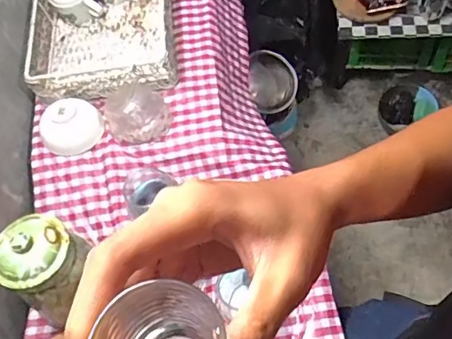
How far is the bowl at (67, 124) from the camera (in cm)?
86.8
